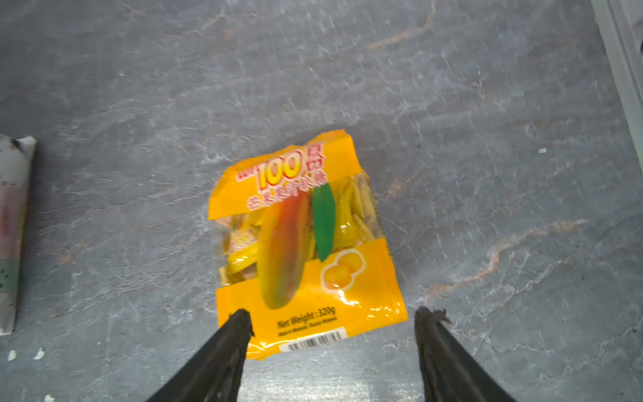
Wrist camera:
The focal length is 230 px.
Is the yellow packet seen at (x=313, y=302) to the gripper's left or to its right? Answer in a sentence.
From the hand's current position, the yellow packet seen at (x=313, y=302) is to the left.
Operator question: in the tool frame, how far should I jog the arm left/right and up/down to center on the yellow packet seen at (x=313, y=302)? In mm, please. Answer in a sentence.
In gripper coordinates, pointing the fingers straight at the yellow packet seen at (x=313, y=302) calls for a shift of 10 mm to the left and 53 mm down.
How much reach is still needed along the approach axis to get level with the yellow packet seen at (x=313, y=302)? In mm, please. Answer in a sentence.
Projected onto the approach axis, the distance from the fingertips to the yellow packet seen at (x=313, y=302) comes to 52 mm.
